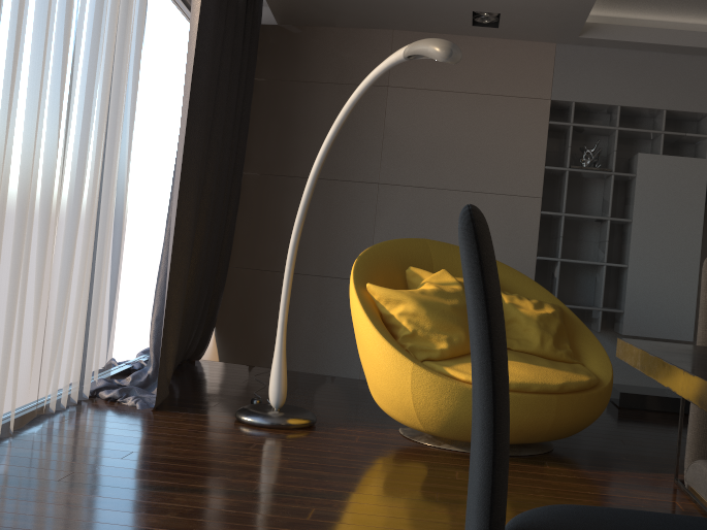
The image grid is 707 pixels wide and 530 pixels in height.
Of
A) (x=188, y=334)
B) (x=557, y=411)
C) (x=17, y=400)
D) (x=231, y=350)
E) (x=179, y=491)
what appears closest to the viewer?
(x=179, y=491)

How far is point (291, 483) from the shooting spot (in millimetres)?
3473

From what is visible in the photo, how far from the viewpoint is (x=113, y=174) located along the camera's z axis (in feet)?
15.6

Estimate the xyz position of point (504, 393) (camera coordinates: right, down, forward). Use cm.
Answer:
(20, 17, 119)

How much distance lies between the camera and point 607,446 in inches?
185

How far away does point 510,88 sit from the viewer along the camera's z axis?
631 centimetres

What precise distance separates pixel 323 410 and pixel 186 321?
43.3 inches

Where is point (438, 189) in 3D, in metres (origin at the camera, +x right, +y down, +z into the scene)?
(0.60, -0.54, 6.38)

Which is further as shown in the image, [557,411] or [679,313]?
[679,313]

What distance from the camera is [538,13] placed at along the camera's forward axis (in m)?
5.61

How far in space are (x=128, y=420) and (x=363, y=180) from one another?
2.70m

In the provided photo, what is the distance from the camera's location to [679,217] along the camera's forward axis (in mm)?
6172

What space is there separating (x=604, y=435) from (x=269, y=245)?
281 cm

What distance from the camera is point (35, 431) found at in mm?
4003

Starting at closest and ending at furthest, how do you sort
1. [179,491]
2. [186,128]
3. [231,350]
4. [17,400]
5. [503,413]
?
[503,413] → [179,491] → [17,400] → [186,128] → [231,350]

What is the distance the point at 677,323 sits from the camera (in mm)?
6175

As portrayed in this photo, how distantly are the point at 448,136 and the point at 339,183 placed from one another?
850 mm

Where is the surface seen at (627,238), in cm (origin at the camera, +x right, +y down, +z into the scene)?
(196, -19, 637)

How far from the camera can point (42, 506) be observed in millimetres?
2955

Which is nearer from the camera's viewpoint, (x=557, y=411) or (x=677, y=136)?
(x=557, y=411)

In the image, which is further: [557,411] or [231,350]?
[231,350]

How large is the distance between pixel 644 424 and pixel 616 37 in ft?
8.47

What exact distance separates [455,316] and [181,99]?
3097mm
